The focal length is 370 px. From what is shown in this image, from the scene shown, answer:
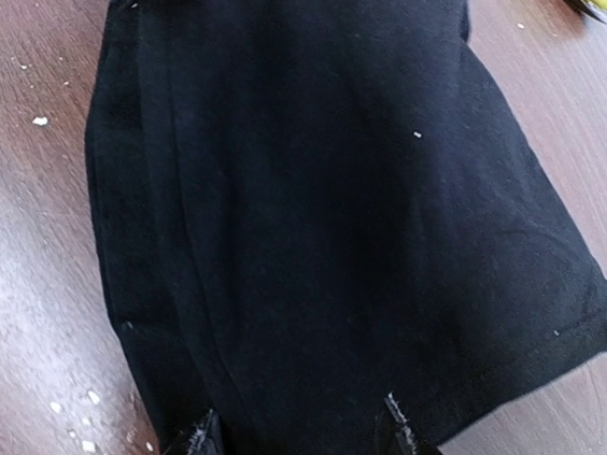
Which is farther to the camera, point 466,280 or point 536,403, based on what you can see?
point 536,403

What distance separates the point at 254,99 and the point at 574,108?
226 millimetres

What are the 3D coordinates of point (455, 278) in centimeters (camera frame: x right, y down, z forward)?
(5.3, 1.7, 11.9)

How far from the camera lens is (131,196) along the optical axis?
0.305 ft

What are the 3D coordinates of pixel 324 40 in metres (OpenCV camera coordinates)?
(0.007, -0.062, 0.111)

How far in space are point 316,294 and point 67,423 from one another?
0.087 m

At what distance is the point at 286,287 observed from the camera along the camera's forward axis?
4.03 inches

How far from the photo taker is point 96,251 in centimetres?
9.3

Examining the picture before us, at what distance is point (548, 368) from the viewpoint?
11.8 cm

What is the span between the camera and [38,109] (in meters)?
0.091

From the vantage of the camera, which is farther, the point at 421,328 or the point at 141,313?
the point at 421,328

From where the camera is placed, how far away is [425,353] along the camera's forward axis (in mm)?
113

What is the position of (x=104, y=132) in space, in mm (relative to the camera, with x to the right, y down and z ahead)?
(-58, -28, 94)

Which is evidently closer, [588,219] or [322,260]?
[322,260]

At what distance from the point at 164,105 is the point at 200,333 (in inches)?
2.57

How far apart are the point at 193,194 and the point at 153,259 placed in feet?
0.068

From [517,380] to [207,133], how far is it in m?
0.143

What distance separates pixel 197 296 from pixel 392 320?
0.198 feet

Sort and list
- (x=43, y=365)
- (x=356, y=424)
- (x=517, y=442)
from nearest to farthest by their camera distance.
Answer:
(x=43, y=365) < (x=356, y=424) < (x=517, y=442)

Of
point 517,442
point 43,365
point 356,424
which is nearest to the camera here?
point 43,365

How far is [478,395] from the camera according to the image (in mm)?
116

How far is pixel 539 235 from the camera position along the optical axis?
13.3 cm

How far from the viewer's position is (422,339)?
0.372ft
